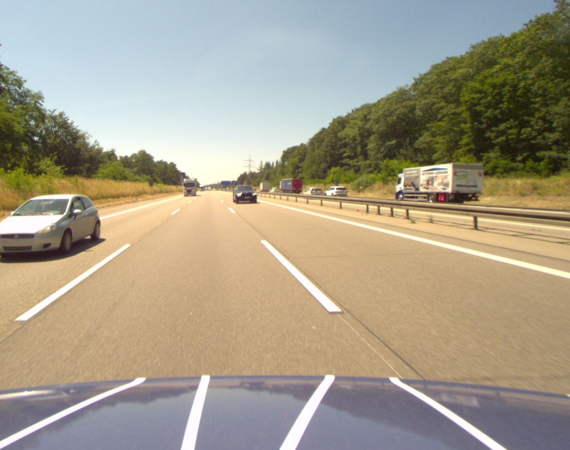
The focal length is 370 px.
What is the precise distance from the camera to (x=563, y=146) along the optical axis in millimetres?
53961

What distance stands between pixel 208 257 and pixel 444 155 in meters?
68.2

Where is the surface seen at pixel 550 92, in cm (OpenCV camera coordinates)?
(3267, -1724, 5432)

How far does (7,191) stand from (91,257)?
58.6 ft

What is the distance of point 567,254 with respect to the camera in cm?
949

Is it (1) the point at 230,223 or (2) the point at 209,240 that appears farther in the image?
(1) the point at 230,223

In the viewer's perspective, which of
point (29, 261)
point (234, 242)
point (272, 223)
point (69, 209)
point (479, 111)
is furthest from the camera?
point (479, 111)

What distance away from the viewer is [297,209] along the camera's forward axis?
2474 cm

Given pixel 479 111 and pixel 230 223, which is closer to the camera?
pixel 230 223

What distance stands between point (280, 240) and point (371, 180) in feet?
213

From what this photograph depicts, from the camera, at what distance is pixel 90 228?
32.6 ft

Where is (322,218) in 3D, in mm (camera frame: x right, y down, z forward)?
(1517, -374, 18553)

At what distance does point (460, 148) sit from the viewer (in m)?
72.1

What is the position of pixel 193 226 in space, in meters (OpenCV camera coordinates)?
(-4.04, 0.06, 15.36)

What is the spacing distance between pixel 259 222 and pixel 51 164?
5317 centimetres

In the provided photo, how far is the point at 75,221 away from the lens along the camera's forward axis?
8.68 m

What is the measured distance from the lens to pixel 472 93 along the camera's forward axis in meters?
61.6

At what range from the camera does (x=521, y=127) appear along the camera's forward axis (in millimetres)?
54485

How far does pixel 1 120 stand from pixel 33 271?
30118 millimetres

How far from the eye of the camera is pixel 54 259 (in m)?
8.20

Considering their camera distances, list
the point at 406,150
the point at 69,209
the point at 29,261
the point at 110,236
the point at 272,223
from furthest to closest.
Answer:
1. the point at 406,150
2. the point at 272,223
3. the point at 110,236
4. the point at 69,209
5. the point at 29,261

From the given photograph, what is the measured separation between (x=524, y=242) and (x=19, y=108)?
156 feet

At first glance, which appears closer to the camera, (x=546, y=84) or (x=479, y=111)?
(x=546, y=84)
